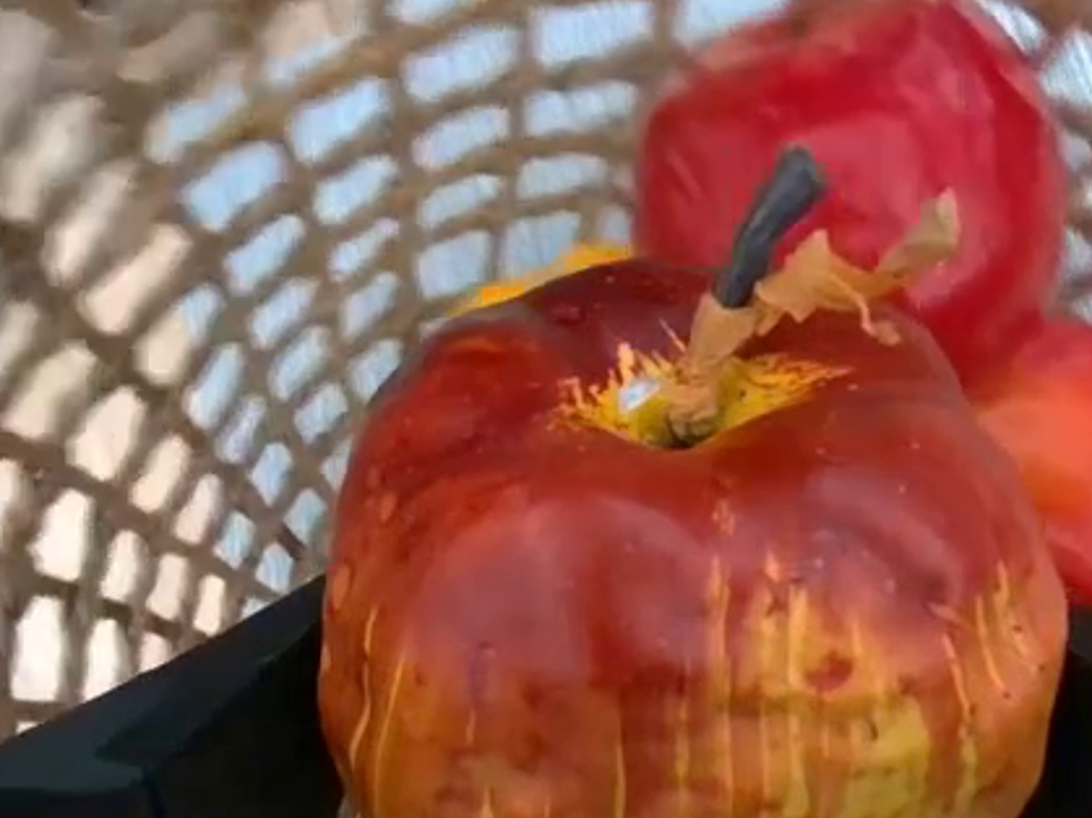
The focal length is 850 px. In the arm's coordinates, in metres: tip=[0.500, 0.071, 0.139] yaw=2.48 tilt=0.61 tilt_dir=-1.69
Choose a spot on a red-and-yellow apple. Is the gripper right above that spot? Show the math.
Red-and-yellow apple: pixel (694, 623)
Where the gripper would land: (665, 593)
Error right in the picture ≈ 0.014 m
Error up in the picture ≈ -0.002 m
Picture right, in the arm's axes = (cos(yaw), sin(yaw)) = (cos(2.48), sin(2.48)) = (-0.789, 0.614)
Picture up, in the arm's axes = (-sin(yaw), cos(yaw)) = (-0.614, -0.789)
Move = error right × picture right + error up × picture up = 0.014 × (-0.789, 0.614) + (-0.002) × (-0.614, -0.789) = (-0.010, 0.010) m
Target = tip + move = (0.500, 0.071) + (-0.010, 0.010) = (0.490, 0.081) m
Length of the move = √((-0.010)² + 0.010²) = 0.014 m
Lined up (within 0.02 m)? 0.014 < 0.02, so yes
